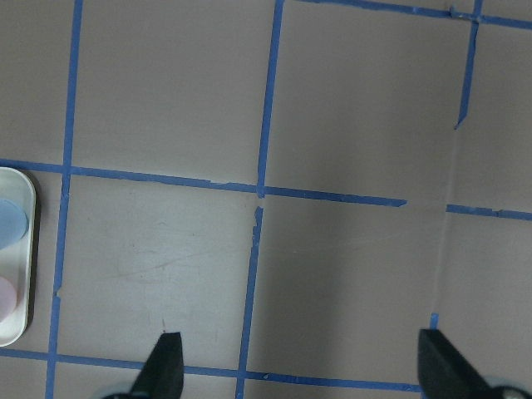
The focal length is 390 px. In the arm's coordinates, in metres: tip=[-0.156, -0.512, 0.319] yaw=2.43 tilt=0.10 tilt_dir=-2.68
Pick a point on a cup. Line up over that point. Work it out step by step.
Cup: at (13, 220)
Where the gripper would land: (270, 242)
Gap right in the picture ≈ -0.304 m
Gap up in the picture ≈ 0.035 m
Picture right, in the arm's axes = (cos(yaw), sin(yaw)) = (cos(2.43), sin(2.43)) = (-0.757, 0.653)
Picture up, in the arm's axes = (-sin(yaw), cos(yaw)) = (-0.653, -0.757)
Move = gap right * picture right + gap up * picture up = -0.304 * (-0.757, 0.653) + 0.035 * (-0.653, -0.757) = (0.207, -0.225) m
Target = tip + move = (-0.156, -0.512) + (0.207, -0.225) = (0.051, -0.737) m
Length of the move = sqrt(0.207^2 + (-0.225)^2) = 0.306 m
Lined up already (within 0.02 m)? 0.306 >= 0.02, so no
